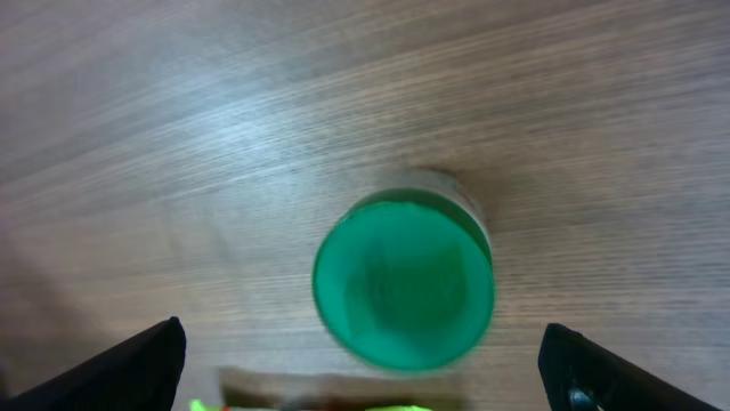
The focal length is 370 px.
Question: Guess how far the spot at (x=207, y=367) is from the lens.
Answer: The depth is 10.9 inches.

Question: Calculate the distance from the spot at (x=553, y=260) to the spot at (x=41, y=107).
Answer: Looks like 14.0 inches.

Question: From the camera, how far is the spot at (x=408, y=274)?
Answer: It's about 4.5 inches away.

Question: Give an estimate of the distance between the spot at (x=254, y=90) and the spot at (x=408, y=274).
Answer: That's roughly 6.3 inches.

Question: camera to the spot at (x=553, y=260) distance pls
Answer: It's about 7.8 inches away.

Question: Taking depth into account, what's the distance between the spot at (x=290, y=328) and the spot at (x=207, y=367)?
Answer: approx 3.3 inches

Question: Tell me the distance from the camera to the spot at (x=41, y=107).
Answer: About 10.5 inches from the camera.

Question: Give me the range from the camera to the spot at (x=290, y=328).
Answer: About 9.9 inches from the camera.

